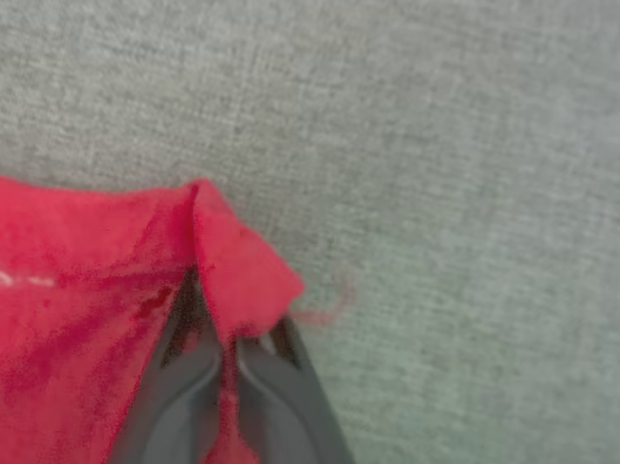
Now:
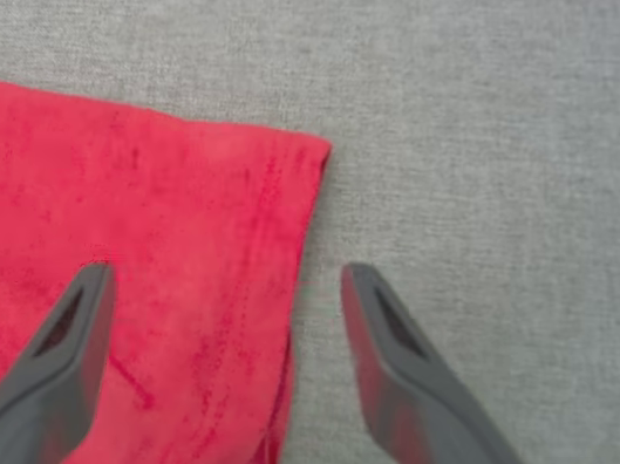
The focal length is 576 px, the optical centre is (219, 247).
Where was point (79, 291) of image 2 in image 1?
moved
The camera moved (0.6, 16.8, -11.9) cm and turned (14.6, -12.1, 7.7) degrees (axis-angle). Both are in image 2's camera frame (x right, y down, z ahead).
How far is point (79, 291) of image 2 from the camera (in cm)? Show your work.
Same point in image 1: it moved, so can't triangulate
Depth by eye ≈ 9.9 cm
